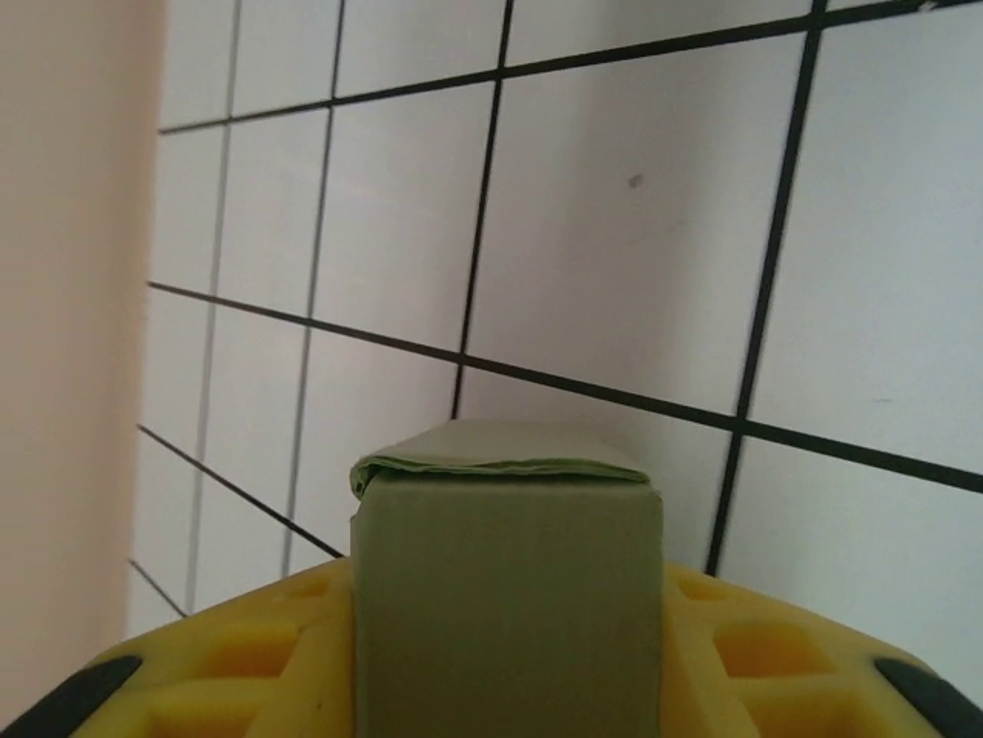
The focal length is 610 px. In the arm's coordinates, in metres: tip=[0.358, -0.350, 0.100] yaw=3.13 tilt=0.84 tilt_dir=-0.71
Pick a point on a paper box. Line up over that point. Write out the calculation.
Paper box: pixel (507, 532)
Going straight down, the gripper lands at: (714, 511)
Offset right in the picture ≈ 0.016 m (measured in the arm's xy plane; from this camera angle, the point appears left of the landing spot)
Offset up in the picture ≈ 0.014 m (measured in the arm's xy plane; from this camera angle, the point appears below the landing spot)
Picture right, in the arm's axes = (cos(yaw), sin(yaw)) = (cos(3.13), sin(3.13)) = (-1.000, 0.012)
Picture up, in the arm's axes = (-sin(yaw), cos(yaw)) = (-0.012, -1.000)
Move = offset right · picture right + offset up · picture up = 0.016 · (-1.000, 0.012) + 0.014 · (-0.012, -1.000) = (-0.016, -0.014) m
New position = tip + move = (0.358, -0.350) + (-0.016, -0.014) = (0.342, -0.364) m
Distance to move = √((-0.016)² + (-0.014)²) = 0.021 m
Lined up before the move (within 0.02 m)? 0.021 ≥ 0.02, so no
